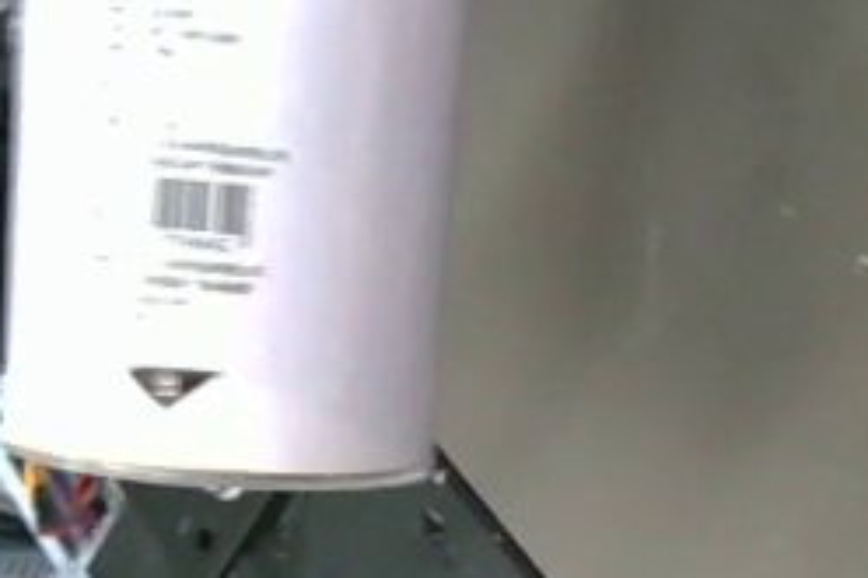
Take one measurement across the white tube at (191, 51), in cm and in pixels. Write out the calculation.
Real span ≈ 6.1 cm
Edge pixels: (18, 43), (455, 64)
Apparent span = sqrt((455 - 18)^2 + (64 - 43)^2) = 438 px
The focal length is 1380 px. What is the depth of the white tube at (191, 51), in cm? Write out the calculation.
Depth = focal length * real span / apparent span = 1380 * 6.1 / 438 = 19.2 cm
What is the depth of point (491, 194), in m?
0.329
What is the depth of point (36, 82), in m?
0.192
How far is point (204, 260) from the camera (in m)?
0.188
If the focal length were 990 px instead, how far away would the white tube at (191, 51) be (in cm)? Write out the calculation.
Depth = focal length * real span / apparent span = 990 * 6.1 / 438 = 13.8 cm
